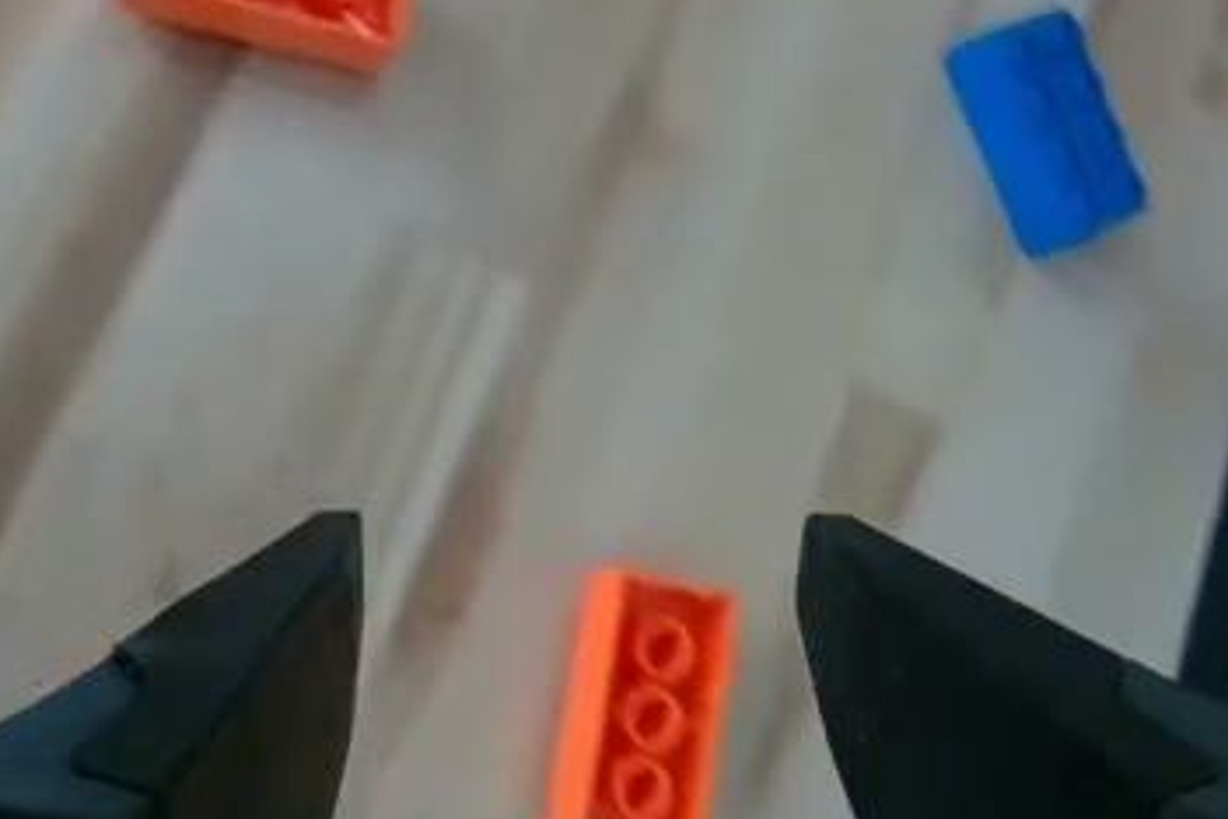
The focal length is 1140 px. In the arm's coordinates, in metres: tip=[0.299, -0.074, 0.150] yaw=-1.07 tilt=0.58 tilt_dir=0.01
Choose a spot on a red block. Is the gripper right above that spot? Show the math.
Red block: pixel (638, 715)
Spot straight below the gripper: (335, 563)
Error right in the picture ≈ 0.073 m
Error up in the picture ≈ -0.037 m
Picture right, in the arm's axes = (cos(yaw), sin(yaw)) = (cos(-1.07), sin(-1.07)) = (0.480, -0.877)
Picture up, in the arm's axes = (-sin(yaw), cos(yaw)) = (0.877, 0.480)
Move = error right × picture right + error up × picture up = 0.073 × (0.480, -0.877) + (-0.037) × (0.877, 0.480) = (0.003, -0.082) m
New position = tip + move = (0.299, -0.074) + (0.003, -0.082) = (0.302, -0.156) m
Length of the move = √(0.003² + (-0.082)²) = 0.082 m
Lined up (within 0.02 m)? 0.082 ≥ 0.02, so no
